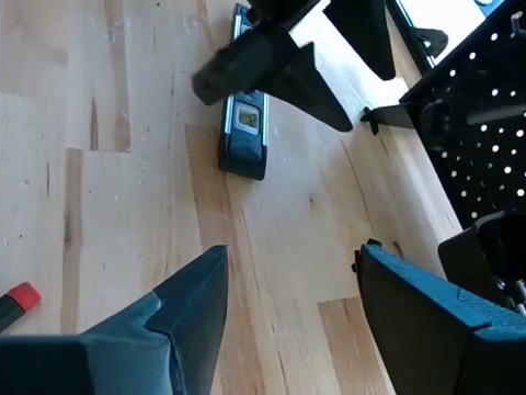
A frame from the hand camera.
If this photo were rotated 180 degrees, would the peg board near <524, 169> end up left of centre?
yes
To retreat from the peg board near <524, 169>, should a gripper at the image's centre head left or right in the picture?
left
